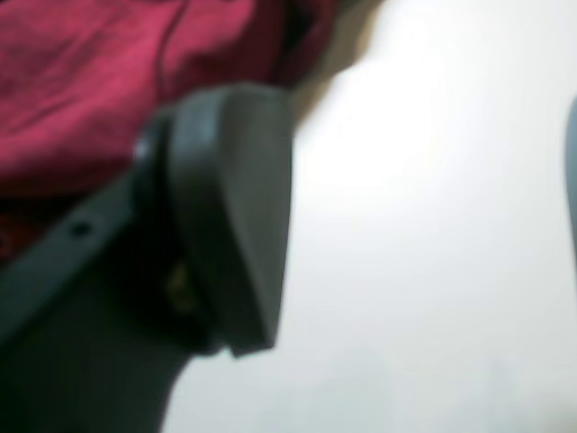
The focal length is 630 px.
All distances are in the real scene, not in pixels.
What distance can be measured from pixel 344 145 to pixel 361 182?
1.4cm

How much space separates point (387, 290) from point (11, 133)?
0.141 m

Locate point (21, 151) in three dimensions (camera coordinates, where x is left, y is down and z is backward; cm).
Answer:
(8.3, -2.2, -22.3)

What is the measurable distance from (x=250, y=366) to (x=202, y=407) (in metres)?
0.018

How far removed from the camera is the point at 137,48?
223mm

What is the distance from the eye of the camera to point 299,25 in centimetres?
21.0

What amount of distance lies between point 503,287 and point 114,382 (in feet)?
0.361

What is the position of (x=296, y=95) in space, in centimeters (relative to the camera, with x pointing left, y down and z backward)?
(-0.4, -4.0, -21.0)

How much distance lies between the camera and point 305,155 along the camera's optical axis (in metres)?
0.202

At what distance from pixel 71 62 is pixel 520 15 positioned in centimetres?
15.4

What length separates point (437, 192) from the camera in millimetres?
177

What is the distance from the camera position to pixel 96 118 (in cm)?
21.5

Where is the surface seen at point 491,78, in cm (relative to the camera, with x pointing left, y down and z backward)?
(-6.0, -4.1, -17.8)

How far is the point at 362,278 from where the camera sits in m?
0.181

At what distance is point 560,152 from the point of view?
6.37 inches

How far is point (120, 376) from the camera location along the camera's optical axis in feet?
0.267

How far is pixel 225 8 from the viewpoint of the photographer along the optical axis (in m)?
0.209
